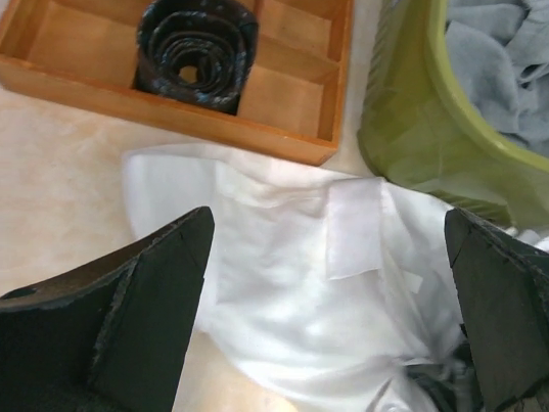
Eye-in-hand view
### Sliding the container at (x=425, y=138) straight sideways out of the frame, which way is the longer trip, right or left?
left

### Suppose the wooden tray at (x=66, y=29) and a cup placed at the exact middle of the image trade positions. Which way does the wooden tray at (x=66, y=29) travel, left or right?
right

